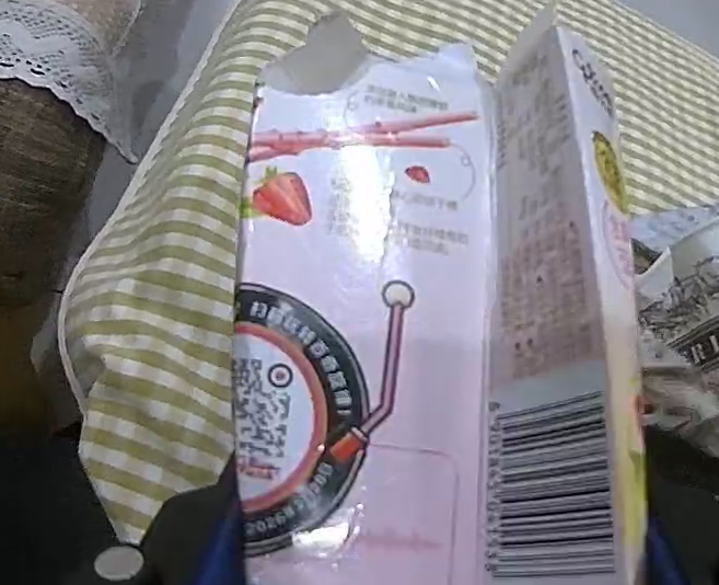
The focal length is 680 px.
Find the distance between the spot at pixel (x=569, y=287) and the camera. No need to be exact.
The depth is 94 mm.
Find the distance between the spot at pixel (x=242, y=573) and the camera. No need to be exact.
The depth is 92 mm.
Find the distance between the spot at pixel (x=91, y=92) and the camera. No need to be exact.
The depth is 352 mm.
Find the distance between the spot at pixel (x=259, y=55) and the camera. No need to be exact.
The depth is 274 mm.
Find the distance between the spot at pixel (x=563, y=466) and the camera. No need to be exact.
The depth is 87 mm.
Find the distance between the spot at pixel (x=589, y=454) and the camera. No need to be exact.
The depth is 85 mm.
